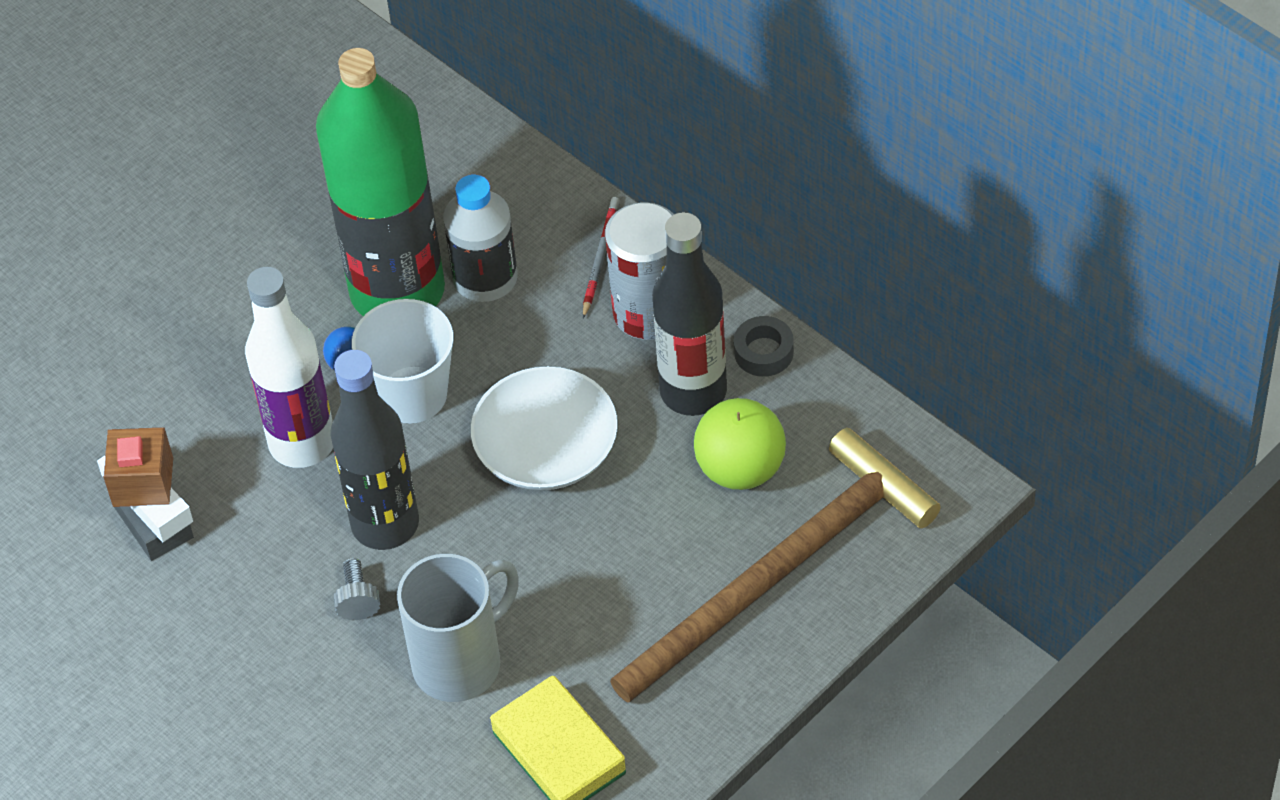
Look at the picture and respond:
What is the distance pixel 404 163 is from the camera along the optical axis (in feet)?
9.494

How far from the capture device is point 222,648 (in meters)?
2.872

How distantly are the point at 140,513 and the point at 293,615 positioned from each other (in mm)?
160

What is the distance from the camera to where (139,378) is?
3.041 meters

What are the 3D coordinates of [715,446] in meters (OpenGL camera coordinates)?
(0.064, -0.040, -2.890)

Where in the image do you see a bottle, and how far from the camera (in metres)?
(379, 188), 2.902 metres

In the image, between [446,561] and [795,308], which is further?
[795,308]

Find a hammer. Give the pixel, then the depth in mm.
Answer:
[784, 558], 2867 mm

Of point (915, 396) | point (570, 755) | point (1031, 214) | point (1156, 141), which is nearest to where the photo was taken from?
point (570, 755)

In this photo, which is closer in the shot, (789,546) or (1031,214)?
(789,546)

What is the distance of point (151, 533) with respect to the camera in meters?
2.907

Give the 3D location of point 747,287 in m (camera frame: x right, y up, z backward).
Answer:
(0.097, 0.102, -3.066)

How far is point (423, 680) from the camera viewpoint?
9.249 feet

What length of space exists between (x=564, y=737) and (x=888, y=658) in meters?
1.159

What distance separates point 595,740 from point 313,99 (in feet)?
2.534

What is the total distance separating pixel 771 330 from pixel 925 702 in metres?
0.941

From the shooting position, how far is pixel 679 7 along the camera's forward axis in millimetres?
3535

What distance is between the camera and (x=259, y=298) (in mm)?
2801

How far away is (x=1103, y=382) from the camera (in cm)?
339.5
